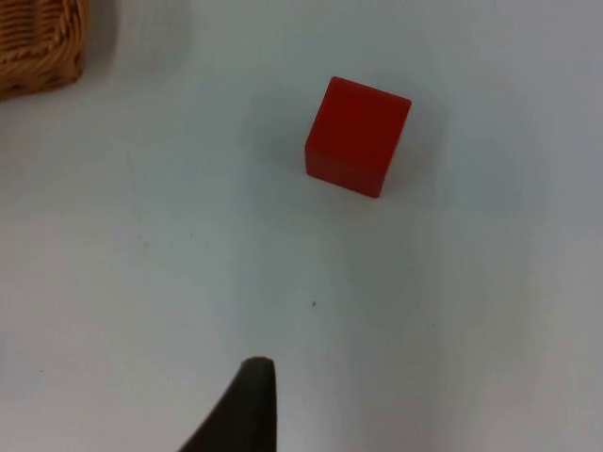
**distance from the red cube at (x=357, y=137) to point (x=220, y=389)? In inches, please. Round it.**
7

